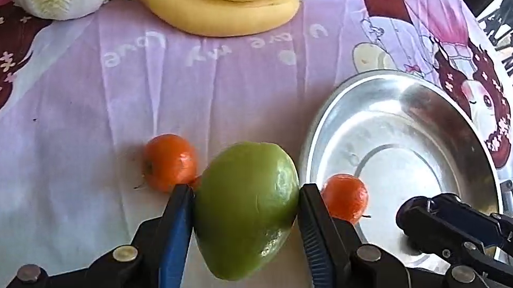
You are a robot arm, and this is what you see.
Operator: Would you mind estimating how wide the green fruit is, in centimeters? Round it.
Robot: Best guess: 4 cm.
